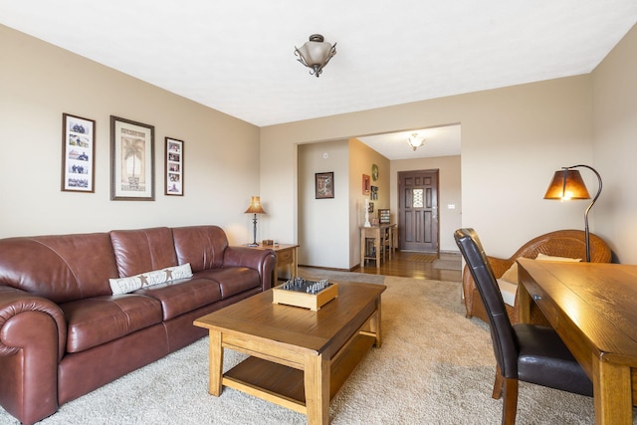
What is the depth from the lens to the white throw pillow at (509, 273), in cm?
256.8
